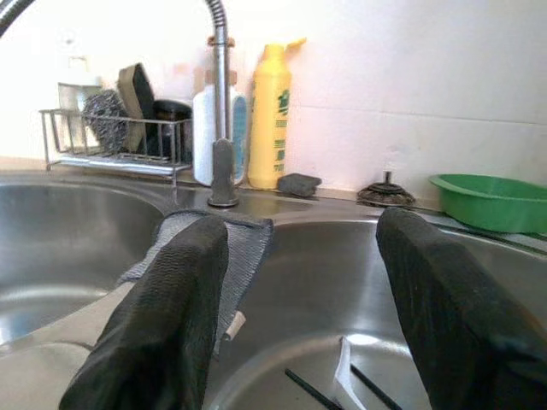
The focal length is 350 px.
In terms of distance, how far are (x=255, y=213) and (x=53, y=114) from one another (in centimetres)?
34.3

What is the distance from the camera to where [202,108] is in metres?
0.452

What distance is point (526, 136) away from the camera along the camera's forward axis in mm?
459

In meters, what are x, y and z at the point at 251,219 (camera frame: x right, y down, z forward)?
(-0.024, 0.020, 0.361)

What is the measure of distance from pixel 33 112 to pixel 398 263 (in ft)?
2.116

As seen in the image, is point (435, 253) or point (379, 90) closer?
point (435, 253)

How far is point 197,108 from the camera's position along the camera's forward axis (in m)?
0.455

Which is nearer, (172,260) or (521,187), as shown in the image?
(172,260)

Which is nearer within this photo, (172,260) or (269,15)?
(172,260)

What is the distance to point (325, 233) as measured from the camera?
15.92 inches

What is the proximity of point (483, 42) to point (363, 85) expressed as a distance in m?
0.155

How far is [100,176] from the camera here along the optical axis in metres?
0.488

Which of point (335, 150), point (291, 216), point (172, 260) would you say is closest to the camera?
point (172, 260)

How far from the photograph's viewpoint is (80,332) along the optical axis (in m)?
0.192

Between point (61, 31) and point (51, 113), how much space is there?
0.411 feet

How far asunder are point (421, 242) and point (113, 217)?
452 millimetres

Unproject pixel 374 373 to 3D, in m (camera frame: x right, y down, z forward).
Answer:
(0.116, 0.199, 0.397)

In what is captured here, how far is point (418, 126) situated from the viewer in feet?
1.567

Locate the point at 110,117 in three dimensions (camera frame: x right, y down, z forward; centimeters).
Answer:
(-21.8, -11.1, 45.9)

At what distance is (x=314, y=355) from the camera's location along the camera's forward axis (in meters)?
0.416

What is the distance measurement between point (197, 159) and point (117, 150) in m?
0.120

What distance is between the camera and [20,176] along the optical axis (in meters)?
0.477

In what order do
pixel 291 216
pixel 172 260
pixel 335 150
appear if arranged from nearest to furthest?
pixel 172 260
pixel 291 216
pixel 335 150
